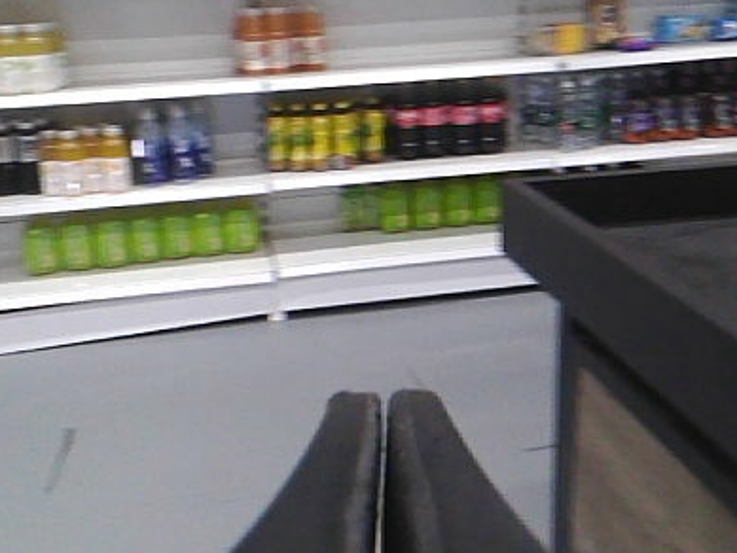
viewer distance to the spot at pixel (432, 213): 3.10m.
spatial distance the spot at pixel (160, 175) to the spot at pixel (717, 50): 1.78m.
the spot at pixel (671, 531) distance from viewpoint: 1.01m.
